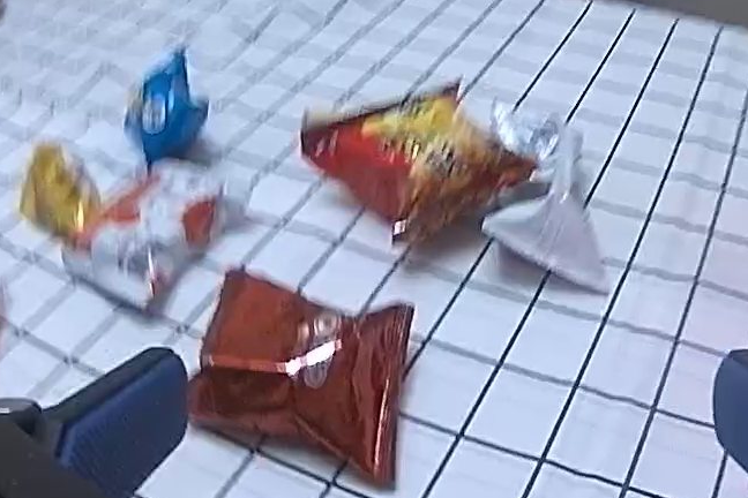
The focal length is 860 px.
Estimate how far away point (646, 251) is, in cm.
48.3
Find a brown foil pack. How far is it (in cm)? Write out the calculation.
Location: (285, 368)
Edges: (201, 355), (397, 396)
Apparent size = √((397 - 201)² + (396 - 355)²) = 200 px
Physical size ≈ 8.9 cm
Distance = focal length × physical size / apparent size = 860 × 8.9 / 200 = 38.3 cm
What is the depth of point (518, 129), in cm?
52.6
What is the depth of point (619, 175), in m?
0.547
